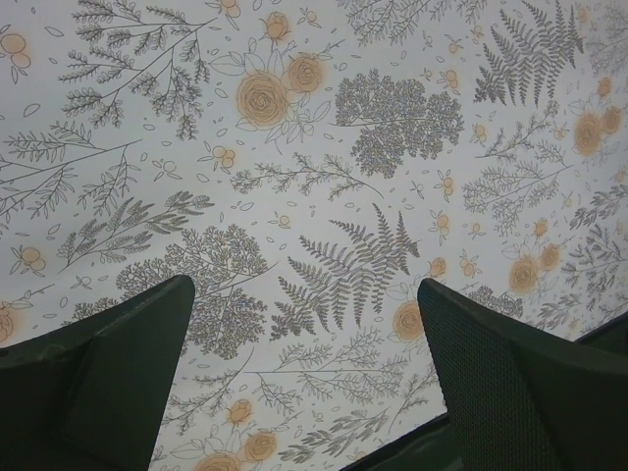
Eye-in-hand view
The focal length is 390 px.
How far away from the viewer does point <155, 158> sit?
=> Its depth is about 26.8 cm.
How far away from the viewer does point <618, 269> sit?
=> Its depth is about 46.8 cm.
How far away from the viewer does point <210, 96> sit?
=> Its depth is about 27.5 cm.
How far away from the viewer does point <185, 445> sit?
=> Its depth is about 30.2 cm.
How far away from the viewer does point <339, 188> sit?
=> Its depth is about 32.0 cm.
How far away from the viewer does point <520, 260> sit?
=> Its depth is about 40.6 cm.
